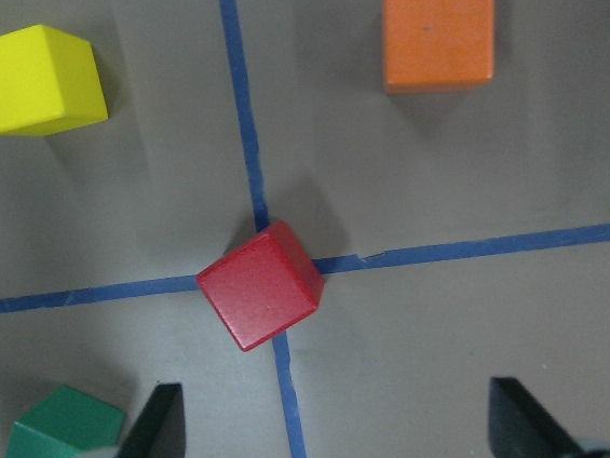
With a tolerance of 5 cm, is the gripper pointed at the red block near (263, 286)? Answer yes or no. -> Yes.
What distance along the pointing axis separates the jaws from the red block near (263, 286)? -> About 10.3 cm.
